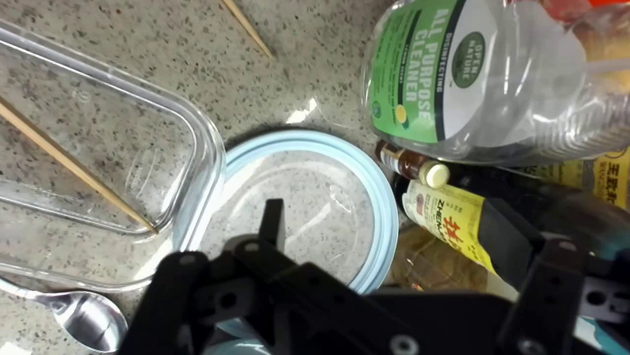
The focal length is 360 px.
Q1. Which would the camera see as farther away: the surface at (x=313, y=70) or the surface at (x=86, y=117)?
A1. The surface at (x=313, y=70), it's more distant.

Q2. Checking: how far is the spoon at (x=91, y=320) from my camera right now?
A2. It's roughly 10.7 inches from the lens.

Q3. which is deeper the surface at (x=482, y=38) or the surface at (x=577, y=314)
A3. The surface at (x=482, y=38) sits farther back.

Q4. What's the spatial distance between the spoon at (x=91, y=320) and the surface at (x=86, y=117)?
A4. About 5.9 inches.

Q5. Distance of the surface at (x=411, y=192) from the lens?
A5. The camera is 12.2 inches from the surface at (x=411, y=192).

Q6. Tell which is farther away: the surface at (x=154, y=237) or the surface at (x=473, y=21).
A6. The more distant is the surface at (x=154, y=237).

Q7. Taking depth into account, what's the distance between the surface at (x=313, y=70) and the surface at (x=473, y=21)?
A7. Roughly 4.9 inches in a straight line.

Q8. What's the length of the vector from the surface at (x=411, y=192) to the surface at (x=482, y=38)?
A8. roughly 5.7 inches

